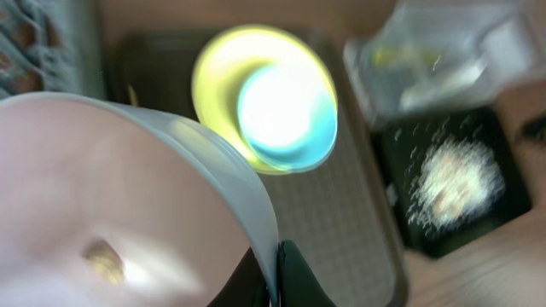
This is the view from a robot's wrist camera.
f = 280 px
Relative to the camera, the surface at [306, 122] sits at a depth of 14 in.
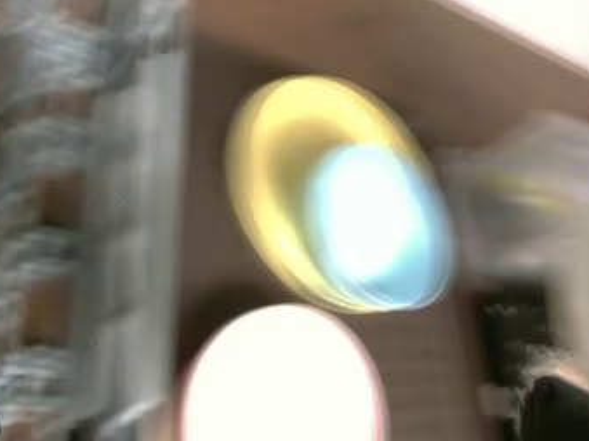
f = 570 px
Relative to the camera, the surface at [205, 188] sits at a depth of 15 in.
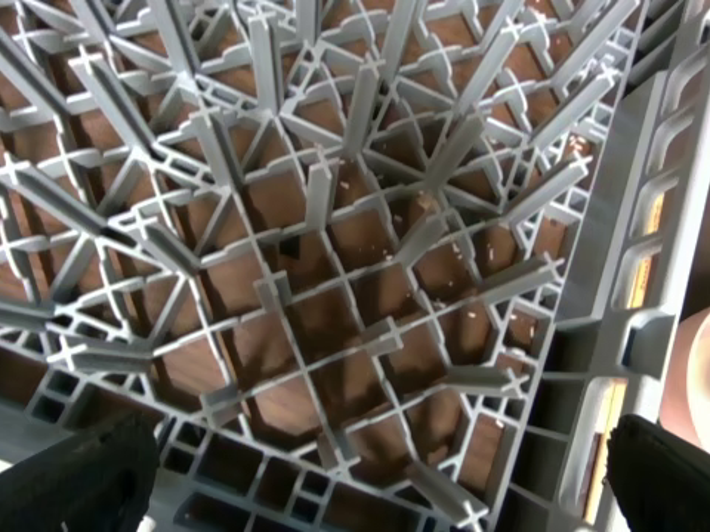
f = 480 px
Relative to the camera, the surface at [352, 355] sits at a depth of 11 in.
